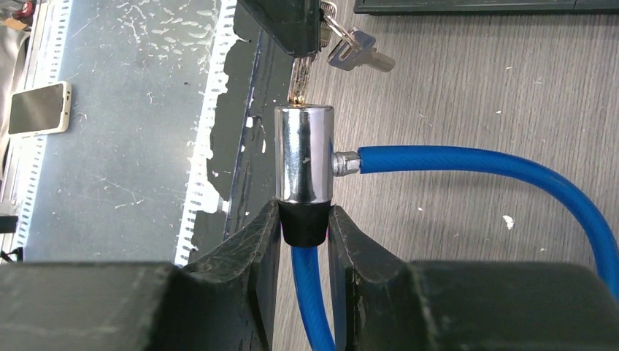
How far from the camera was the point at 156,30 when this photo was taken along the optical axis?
420 mm

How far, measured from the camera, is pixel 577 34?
0.733 ft

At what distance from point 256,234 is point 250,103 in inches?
10.32

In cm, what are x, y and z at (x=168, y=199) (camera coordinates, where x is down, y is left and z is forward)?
(2.8, 17.4, 38.2)

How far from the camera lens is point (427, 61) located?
266mm

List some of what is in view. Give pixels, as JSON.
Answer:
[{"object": "blue cable", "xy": [474, 161]}]

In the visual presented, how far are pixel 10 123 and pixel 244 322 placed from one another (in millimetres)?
725

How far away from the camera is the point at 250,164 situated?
0.34m

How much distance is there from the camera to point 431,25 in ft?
0.88

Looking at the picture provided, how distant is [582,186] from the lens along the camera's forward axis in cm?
21.5

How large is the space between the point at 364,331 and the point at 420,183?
0.21m

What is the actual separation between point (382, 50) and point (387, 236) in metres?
0.17

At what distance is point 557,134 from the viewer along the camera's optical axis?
0.22m

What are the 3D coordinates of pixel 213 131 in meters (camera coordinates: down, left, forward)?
(-0.052, 0.112, 0.360)

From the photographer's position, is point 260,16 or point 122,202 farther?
point 122,202

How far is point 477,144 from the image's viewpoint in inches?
9.64

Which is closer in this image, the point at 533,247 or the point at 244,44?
the point at 533,247

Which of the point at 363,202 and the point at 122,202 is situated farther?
the point at 122,202
